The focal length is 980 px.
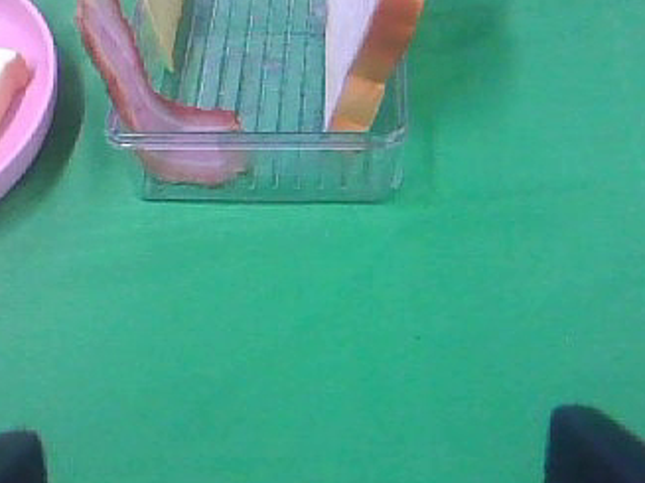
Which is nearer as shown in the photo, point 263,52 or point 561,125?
point 561,125

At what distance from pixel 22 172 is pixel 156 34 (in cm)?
10.1

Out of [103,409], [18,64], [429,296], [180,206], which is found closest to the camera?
[103,409]

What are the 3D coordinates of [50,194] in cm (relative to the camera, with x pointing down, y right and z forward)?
(-2.3, -13.1, 46.7)

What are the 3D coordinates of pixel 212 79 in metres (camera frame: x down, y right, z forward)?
(-0.085, -0.058, 0.516)

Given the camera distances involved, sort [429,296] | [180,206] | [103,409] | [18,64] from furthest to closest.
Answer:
[18,64] > [180,206] > [429,296] > [103,409]

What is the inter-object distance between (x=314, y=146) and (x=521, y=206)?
0.332 feet

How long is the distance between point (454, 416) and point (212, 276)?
12.2 cm

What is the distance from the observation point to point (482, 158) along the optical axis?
47.5cm

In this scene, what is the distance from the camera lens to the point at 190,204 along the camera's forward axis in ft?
1.515

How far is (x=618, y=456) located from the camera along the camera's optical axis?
0.104m

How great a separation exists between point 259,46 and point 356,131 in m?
0.098

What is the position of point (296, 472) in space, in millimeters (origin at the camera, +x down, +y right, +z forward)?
(88, -10, 375)

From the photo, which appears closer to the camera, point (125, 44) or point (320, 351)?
point (320, 351)

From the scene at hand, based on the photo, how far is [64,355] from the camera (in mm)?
410

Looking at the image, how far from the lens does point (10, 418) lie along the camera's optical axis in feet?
1.288

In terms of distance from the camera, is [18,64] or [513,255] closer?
[513,255]

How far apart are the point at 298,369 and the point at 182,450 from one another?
0.188 ft

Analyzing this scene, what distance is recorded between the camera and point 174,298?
42.8 centimetres

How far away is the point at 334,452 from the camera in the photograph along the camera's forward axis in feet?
1.246

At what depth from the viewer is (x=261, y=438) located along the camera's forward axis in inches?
15.13

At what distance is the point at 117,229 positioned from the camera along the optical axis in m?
0.453

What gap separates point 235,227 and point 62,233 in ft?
0.265
